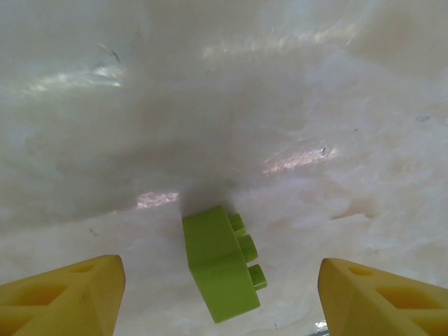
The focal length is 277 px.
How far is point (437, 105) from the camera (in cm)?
12.6
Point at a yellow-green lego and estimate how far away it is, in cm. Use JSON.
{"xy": [220, 266], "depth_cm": 9.6}
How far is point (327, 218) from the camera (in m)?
0.138
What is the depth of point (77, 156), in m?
0.103
